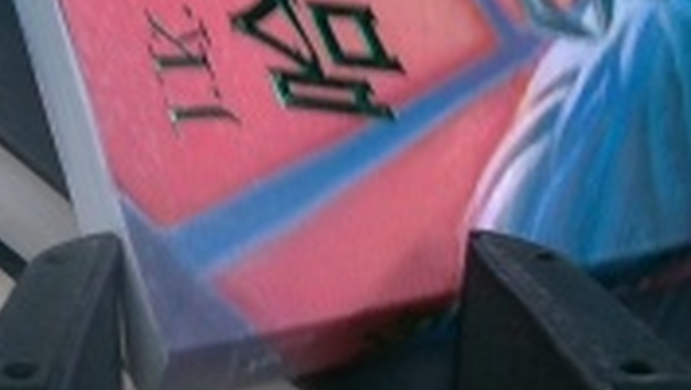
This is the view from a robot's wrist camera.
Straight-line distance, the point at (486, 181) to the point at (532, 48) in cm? Taking depth into account, the point at (486, 181) and the point at (532, 48) are 3.3 cm apart.
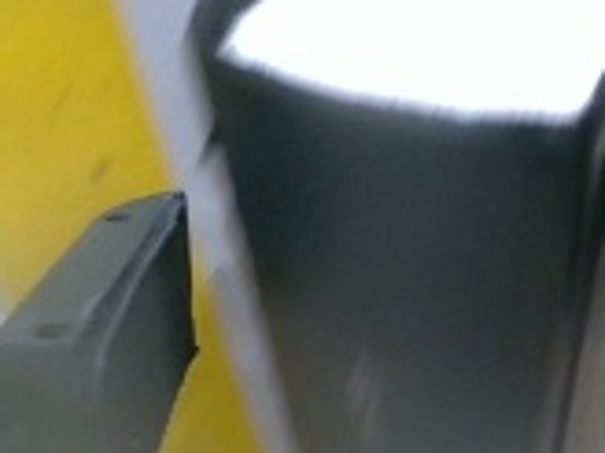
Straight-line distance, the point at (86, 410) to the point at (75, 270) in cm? Taking depth into account, the point at (86, 410) and the point at (75, 270) are 1.7 cm apart.
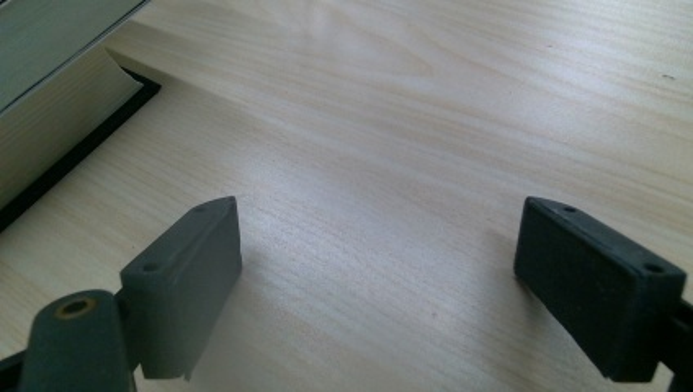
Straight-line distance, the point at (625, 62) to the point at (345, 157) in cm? Taking depth into account, the point at (625, 62) and the point at (345, 157) are 12.2 cm apart.
